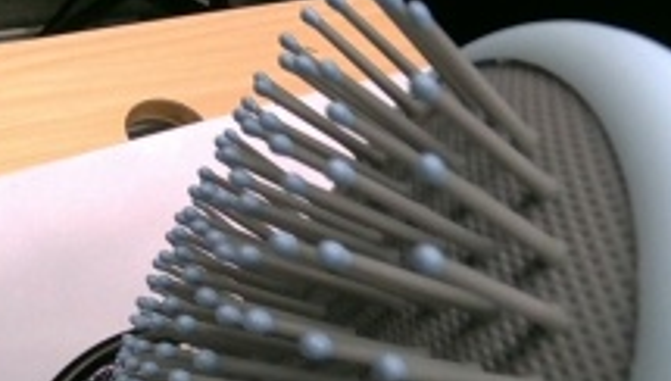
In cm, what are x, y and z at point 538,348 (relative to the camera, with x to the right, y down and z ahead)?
(1.7, 1.4, 6.3)

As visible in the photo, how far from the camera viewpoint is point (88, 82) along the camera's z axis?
0.365 metres

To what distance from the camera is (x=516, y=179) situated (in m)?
0.070

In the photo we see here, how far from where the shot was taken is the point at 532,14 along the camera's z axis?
115.9 cm

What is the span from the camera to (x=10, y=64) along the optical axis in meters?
0.348

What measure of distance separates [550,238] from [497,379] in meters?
0.014

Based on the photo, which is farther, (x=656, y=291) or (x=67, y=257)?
(x=67, y=257)

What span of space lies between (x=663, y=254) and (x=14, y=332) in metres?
0.242

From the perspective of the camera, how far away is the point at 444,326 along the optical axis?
6.9cm

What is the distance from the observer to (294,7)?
1.626 ft

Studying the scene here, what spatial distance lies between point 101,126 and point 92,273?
10.7 cm

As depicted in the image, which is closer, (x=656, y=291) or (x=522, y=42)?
(x=656, y=291)

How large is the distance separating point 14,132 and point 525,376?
319 millimetres

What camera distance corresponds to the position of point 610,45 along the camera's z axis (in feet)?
0.246

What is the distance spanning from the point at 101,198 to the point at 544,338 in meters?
0.266

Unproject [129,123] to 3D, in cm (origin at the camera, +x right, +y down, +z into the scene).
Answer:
(-11.4, -3.7, 36.3)

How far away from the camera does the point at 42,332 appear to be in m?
0.249

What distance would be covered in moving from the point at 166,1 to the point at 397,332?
2.625 feet

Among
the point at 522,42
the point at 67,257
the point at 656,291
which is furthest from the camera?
the point at 67,257

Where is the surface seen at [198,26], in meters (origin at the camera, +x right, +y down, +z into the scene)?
(-0.091, -0.107, 0.438)

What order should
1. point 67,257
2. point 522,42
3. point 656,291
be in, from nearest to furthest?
1. point 656,291
2. point 522,42
3. point 67,257

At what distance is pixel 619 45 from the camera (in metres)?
0.075
